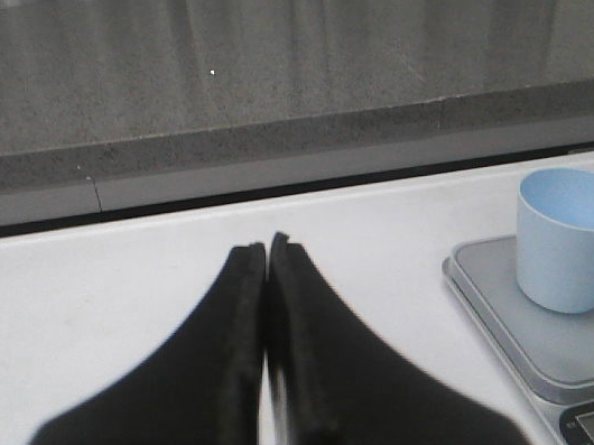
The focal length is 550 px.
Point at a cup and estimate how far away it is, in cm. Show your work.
Position in the image: (571, 209)
Endpoints: (570, 168), (570, 313)
Size in pixels = 313 - 168 = 145 px
Actual size ≈ 10.2 cm
Distance from the camera = focal length × actual size / size in pixels = 550 × 10.2 / 145 = 38.7 cm
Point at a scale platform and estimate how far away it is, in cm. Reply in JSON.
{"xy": [565, 358], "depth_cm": 36.7}
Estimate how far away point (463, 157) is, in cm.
64.0
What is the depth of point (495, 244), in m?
0.47
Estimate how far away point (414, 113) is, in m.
0.58
